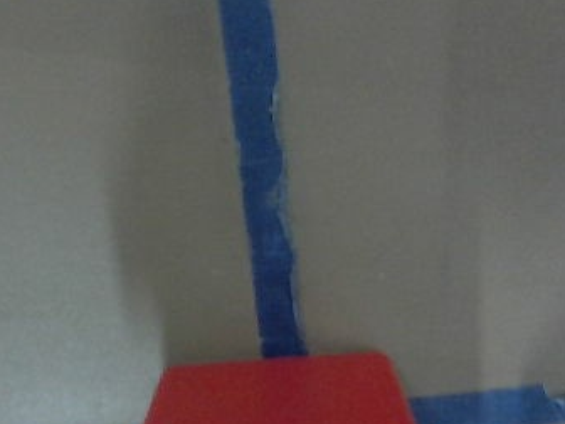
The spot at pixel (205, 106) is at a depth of 15.4 cm.
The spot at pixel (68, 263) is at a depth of 16.1 cm.
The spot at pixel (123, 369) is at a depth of 16.6 cm.
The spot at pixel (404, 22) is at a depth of 15.1 cm.
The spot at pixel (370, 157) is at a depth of 15.7 cm.
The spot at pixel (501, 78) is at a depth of 15.4 cm.
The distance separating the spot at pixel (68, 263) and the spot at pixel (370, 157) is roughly 6.6 cm.
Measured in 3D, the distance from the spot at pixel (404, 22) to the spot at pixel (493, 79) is 2.1 cm.
